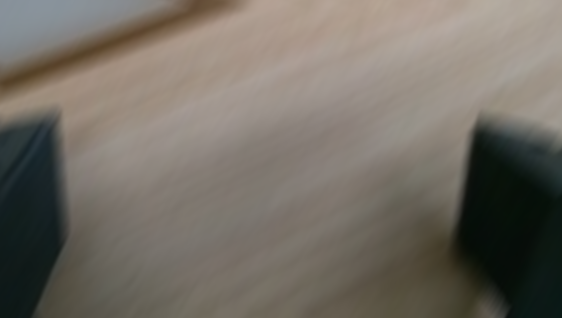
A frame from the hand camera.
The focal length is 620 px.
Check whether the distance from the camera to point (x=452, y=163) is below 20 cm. Yes.
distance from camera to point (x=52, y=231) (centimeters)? ~8.7 cm.
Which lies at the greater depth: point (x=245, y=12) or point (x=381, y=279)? Point (x=245, y=12).
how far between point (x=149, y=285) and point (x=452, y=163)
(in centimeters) ~6.0 cm.
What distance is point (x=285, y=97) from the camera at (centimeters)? ~12.2 cm.
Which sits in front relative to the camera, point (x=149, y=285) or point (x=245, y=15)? Point (x=149, y=285).
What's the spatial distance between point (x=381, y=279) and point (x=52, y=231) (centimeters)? ~5.5 cm.
